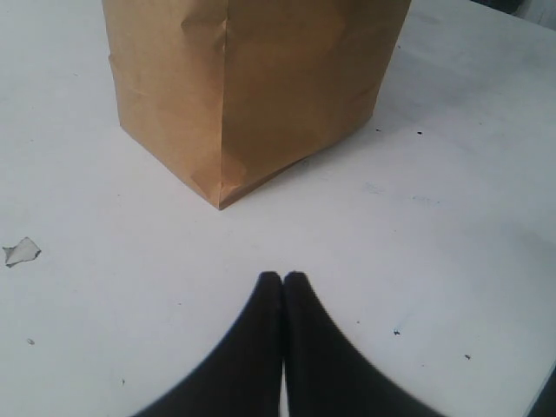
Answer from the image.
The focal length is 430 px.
How much distance separates the camera from the small torn white scrap located at (20, 251)?
1. 5 in
2. 10 in
2.
Which one is deeper in the image, point (530, 142) or point (100, 345)?
1. point (100, 345)
2. point (530, 142)
2.
Nearer to camera: point (362, 208), or point (293, 56)?
1. point (293, 56)
2. point (362, 208)
1.
